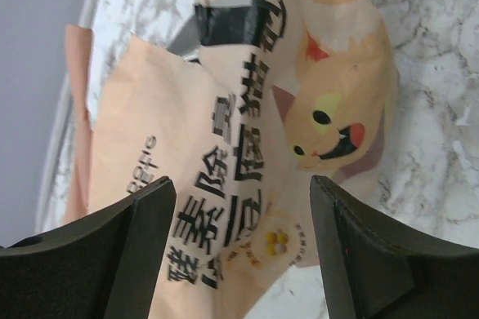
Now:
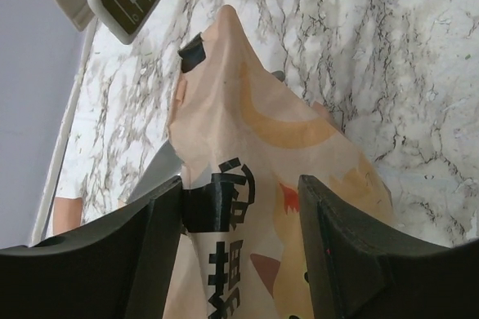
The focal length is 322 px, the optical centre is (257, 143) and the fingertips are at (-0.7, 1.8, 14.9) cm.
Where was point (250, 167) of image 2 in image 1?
[285, 3]
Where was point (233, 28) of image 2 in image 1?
out of view
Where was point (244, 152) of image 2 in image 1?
out of view
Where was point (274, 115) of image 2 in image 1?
out of view
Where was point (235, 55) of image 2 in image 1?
out of view
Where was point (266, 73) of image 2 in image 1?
out of view
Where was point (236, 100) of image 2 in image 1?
out of view
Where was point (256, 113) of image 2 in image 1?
out of view
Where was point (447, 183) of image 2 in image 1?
[453, 76]
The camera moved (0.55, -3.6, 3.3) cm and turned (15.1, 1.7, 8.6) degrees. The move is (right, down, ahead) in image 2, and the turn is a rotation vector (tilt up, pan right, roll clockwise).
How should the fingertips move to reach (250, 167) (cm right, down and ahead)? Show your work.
Same point in image 1: (285, 3)
Lens distortion: small
Corrected for the turn = (285, 3) rotated by (-15.1, -1.7, -8.6) degrees = (260, 94)
Shift in y = 94 - 167 = -73 px
Pixels from centre = 94 - 143 = -49 px
Depth = (focal length * move down - pixels from centre * move ahead) / shift = (322 * (-3.6) - (-49) * 3.3) / (-73) = (-1159.2 - (-161.7)) / (-73) = -997.5 / (-73) = 13.7 cm
Right of the camera = (x - centre x) * depth / focal length = (250 - 257) * 13.7 / 322 = -0.3 cm
Down from the camera = (y - centre y) * depth / focal length = (167 - 143) * 13.7 / 322 = 1.0 cm
Offset = (right, down, depth) - fingertips = (-0.3, 1.0, 13.7) - (-0.7, 1.8, 14.9) = (0.4, -0.8, -1.2) cm
Would closing now pinch that exact spot? maybe
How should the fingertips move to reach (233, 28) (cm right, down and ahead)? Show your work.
Same point in image 1: out of view, so can't triangulate
Estimated depth ≈ 15.2 cm
Right of the camera = (x - centre x) * depth / focal length = (233 - 257) * 15.2 / 322 = -1.1 cm
Down from the camera = (y - centre y) * depth / focal length = (28 - 143) * 15.2 / 322 = -5.4 cm
Offset = (right, down, depth) - fingertips = (-1.1, -5.4, 15.2) - (-0.7, 1.8, 14.9) = (-0.4, -7.2, 0.3) cm
Would closing now pinch that exact spot? no
